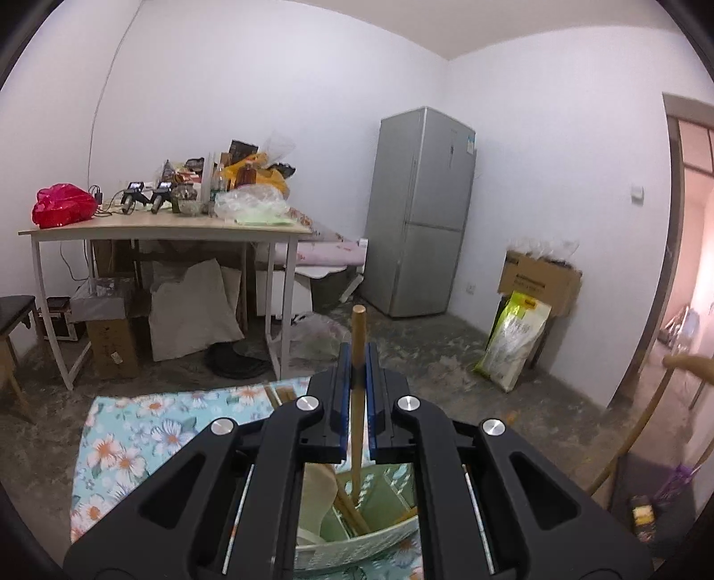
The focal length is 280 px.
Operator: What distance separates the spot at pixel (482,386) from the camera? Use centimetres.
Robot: That's 136.1 cm.
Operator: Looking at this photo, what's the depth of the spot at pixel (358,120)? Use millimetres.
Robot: The camera is 2079 mm from the spot at pixel (358,120).
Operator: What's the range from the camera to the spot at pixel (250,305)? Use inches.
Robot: Roughly 66.0 in from the viewpoint.
